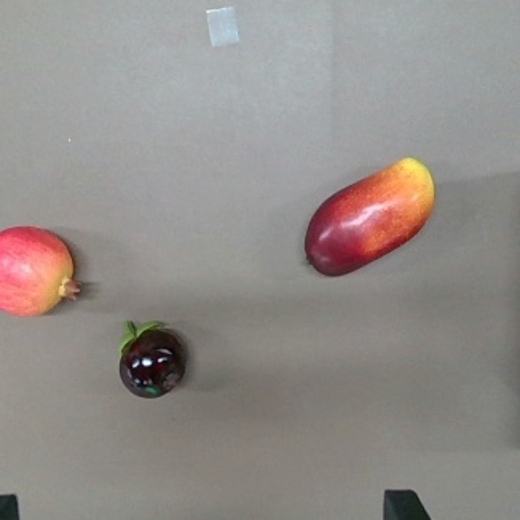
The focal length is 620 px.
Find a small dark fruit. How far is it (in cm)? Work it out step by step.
Position in the image: (152, 353)
Endpoints: (153, 323), (153, 397)
Size in pixels = 397 - 323 = 74 px
Physical size ≈ 6.5 cm
Distance = focal length × physical size / size in pixels = 620 × 6.5 / 74 = 54.5 cm
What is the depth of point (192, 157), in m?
0.54
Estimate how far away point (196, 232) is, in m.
0.55
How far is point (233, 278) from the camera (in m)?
0.56
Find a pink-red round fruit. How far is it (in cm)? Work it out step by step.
Position in the image: (24, 265)
Endpoints: (11, 229), (39, 313)
Size in pixels = √((39 - 11)² + (313 - 229)²) = 89 px
Physical size ≈ 7.4 cm
Distance = focal length × physical size / size in pixels = 620 × 7.4 / 89 = 51.6 cm
